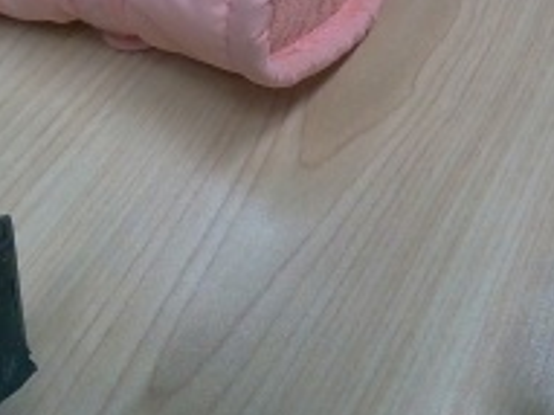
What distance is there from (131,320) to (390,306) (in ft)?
0.16

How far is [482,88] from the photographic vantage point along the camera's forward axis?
0.15 m

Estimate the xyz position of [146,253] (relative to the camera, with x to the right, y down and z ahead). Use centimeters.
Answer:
(-2.7, 1.0, 13.1)

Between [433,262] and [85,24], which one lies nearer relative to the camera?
[433,262]

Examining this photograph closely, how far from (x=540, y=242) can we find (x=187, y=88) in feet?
0.29

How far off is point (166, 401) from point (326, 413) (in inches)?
1.12

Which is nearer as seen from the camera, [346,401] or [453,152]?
[346,401]

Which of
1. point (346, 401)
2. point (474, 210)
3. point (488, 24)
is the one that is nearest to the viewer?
point (346, 401)

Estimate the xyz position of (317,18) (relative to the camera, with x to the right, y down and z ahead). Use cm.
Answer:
(1.0, -4.6, 15.7)

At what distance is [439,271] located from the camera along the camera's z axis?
124 mm

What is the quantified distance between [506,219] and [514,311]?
0.069ft

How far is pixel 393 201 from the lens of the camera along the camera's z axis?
0.13 meters

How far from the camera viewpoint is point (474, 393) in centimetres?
10.9

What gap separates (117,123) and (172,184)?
0.03m

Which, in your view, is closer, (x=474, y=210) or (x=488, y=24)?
(x=474, y=210)

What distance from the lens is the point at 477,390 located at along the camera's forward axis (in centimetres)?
10.9

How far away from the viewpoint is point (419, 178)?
0.450ft

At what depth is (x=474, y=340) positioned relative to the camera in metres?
0.12

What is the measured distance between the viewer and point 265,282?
0.12m

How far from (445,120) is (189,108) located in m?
0.06

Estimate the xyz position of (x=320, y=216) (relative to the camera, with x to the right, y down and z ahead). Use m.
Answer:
(0.009, 0.002, 0.133)

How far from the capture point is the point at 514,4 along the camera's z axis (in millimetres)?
169

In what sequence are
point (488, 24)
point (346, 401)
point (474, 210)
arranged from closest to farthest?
point (346, 401) → point (474, 210) → point (488, 24)
